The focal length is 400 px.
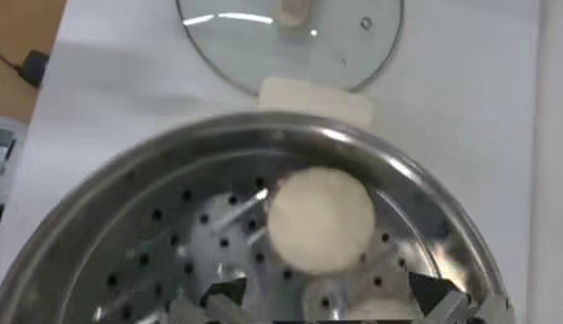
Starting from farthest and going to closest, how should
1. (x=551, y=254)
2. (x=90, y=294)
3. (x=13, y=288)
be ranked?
1. (x=551, y=254)
2. (x=90, y=294)
3. (x=13, y=288)

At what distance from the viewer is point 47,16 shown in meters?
1.249

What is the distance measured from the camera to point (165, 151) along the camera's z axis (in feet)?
0.783

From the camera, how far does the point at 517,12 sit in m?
0.534

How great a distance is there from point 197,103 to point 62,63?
6.14 inches

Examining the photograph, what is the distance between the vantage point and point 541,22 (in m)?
0.532

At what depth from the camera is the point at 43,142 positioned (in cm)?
45.3

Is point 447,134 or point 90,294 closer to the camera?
point 90,294

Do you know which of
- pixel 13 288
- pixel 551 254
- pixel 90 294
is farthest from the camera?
pixel 551 254

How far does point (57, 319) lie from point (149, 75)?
0.294 m

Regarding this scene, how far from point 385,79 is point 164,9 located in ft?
0.911

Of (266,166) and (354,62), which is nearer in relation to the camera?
(266,166)

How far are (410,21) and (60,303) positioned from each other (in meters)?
0.480

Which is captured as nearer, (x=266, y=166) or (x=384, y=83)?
(x=266, y=166)

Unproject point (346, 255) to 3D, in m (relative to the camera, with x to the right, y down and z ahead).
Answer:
(0.044, 0.063, 0.264)

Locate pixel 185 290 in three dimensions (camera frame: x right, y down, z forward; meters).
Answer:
(-0.068, 0.091, 0.282)

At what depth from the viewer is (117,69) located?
47.8cm

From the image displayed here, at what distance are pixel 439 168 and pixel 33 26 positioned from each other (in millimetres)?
1253

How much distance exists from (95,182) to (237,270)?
0.114m

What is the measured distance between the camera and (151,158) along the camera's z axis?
241 millimetres

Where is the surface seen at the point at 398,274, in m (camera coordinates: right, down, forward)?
(0.089, 0.085, 0.291)

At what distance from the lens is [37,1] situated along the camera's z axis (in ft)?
4.126

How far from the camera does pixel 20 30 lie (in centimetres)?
123.4
